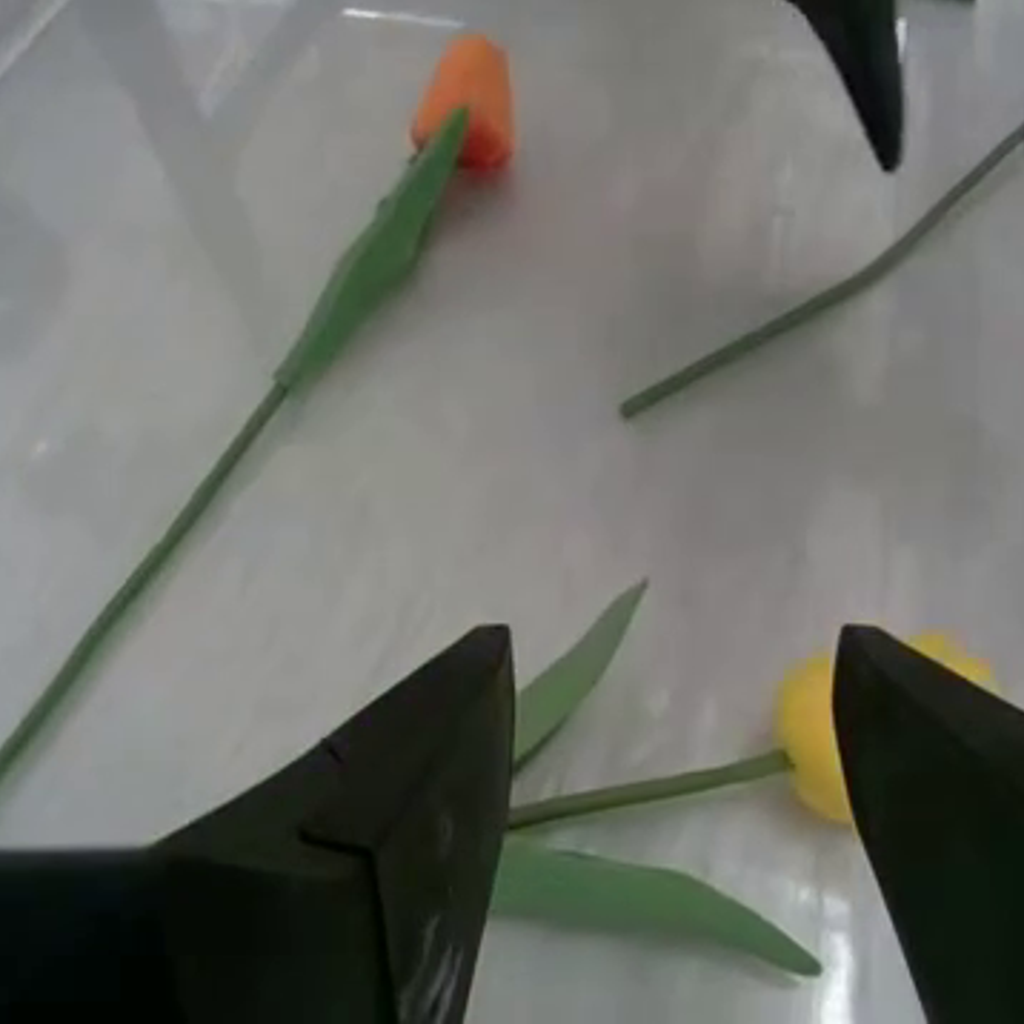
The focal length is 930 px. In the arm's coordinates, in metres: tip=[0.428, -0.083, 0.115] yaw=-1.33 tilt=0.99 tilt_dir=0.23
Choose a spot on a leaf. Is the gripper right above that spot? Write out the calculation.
Leaf: at (573, 890)
Spot straight below the gripper: (637, 900)
Gap right in the picture ≈ -0.014 m
Gap up in the picture ≈ 0.002 m
Picture right, in the arm's axes = (cos(yaw), sin(yaw)) = (cos(-1.33), sin(-1.33)) = (0.238, -0.971)
Picture up, in the arm's axes = (-sin(yaw), cos(yaw)) = (0.971, 0.238)
Move = gap right × picture right + gap up × picture up = -0.014 × (0.238, -0.971) + 0.002 × (0.971, 0.238) = (-0.001, 0.014) m
Target = tip + move = (0.428, -0.083) + (-0.001, 0.014) = (0.427, -0.069) m
Length of the move = √((-0.001)² + 0.014²) = 0.014 m
Lined up (within 0.02 m)? 0.014 < 0.02, so yes
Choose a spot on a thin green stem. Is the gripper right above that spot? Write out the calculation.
Thin green stem: at (72, 670)
Spot straight below the gripper: (637, 900)
Gap right in the picture ≈ -0.141 m
Gap up in the picture ≈ 0.055 m
Picture right, in the arm's axes = (cos(yaw), sin(yaw)) = (cos(-1.33), sin(-1.33)) = (0.238, -0.971)
Picture up, in the arm's axes = (-sin(yaw), cos(yaw)) = (0.971, 0.238)
Move = gap right × picture right + gap up × picture up = -0.141 × (0.238, -0.971) + 0.055 × (0.971, 0.238) = (0.020, 0.150) m
Target = tip + move = (0.428, -0.083) + (0.020, 0.150) = (0.448, 0.067) m
Length of the move = √(0.020² + 0.150²) = 0.151 m
Lined up (within 0.02 m)? 0.151 ≥ 0.02, so no
